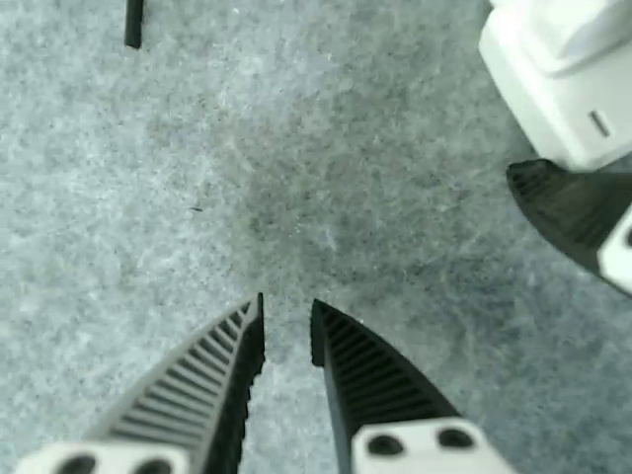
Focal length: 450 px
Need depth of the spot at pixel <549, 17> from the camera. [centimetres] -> roughly 9.6 centimetres
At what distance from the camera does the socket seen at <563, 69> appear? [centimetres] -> roughly 10.0 centimetres
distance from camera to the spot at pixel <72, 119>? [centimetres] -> roughly 14.0 centimetres
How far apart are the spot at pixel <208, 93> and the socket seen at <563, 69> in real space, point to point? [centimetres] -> roughly 9.2 centimetres
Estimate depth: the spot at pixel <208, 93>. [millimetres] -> roughly 133 millimetres
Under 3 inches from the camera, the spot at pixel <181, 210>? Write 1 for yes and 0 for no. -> 0
